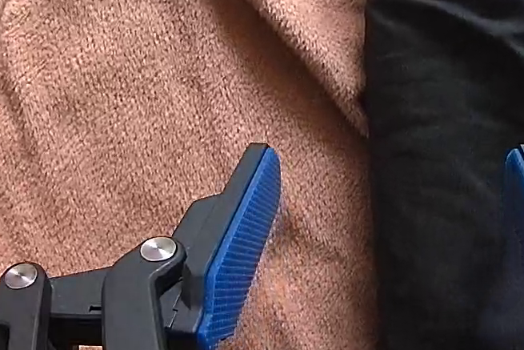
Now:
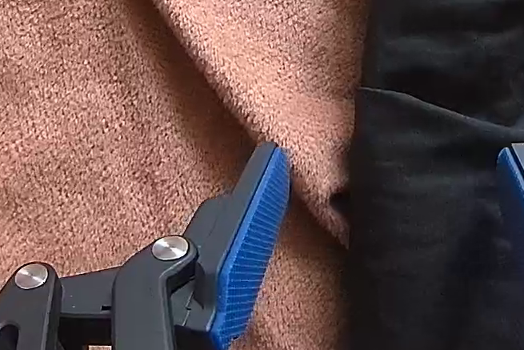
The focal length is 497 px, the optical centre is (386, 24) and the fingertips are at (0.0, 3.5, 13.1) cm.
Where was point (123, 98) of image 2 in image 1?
[171, 15]
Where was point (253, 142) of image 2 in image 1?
[285, 47]
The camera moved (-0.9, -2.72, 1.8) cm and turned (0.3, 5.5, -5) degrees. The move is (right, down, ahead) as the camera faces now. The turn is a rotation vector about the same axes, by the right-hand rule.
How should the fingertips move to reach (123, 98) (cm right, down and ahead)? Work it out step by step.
In image 1: (171, 15)
Lens distortion: too large to triangulate
Depth ≈ 11.4 cm
Right of the camera ≈ -6.8 cm
Down from the camera ≈ 1.9 cm
Offset = (right, down, depth) − fingertips = (-6.8, 1.9, 11.4) − (0.0, 3.5, 13.1) = (-6.8, -1.6, -1.7) cm
If I closed now, would that point be between the fingertips? no
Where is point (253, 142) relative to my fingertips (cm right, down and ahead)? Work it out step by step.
In image 1: (285, 47)
Lens distortion: small
With the camera's turn undone = (285, 47) rotated by (-0.3, -5.5, 5) degrees = (232, 39)
Parallax in y = 39 − 142 = -103 px
Pixels from centre = 39 − 24 = 15 px
Depth = (focal length × move down − pixels from centre × move ahead) / parallax = (497 × (-2.72) − 15 × 1.8) / (-103) = (-1351.84 − 27) / (-103) = -1378.84 / (-103) = 13.4 cm
Right of the camera ≈ -3.8 cm
Down from the camera ≈ 3.3 cm
Offset = (right, down, depth) − fingertips = (-3.8, 3.3, 13.4) − (0.0, 3.5, 13.1) = (-3.8, -0.2, 0.3) cm
If I closed now, would that point be between the fingertips? maybe
